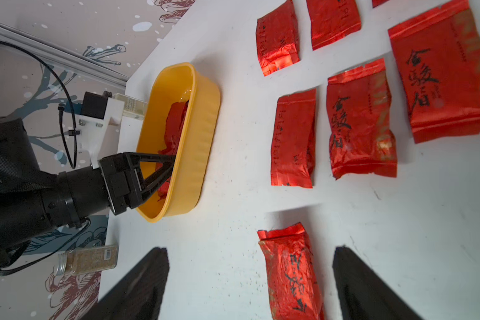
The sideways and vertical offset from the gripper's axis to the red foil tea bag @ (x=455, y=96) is 153mm right and 43mm up.
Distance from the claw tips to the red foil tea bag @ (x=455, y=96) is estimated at 183mm.
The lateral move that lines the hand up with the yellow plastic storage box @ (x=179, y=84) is 145mm left.
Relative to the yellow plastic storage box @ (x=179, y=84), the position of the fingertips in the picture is lower.
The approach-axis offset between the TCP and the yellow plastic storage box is 370mm.
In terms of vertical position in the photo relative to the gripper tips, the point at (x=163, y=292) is further down.
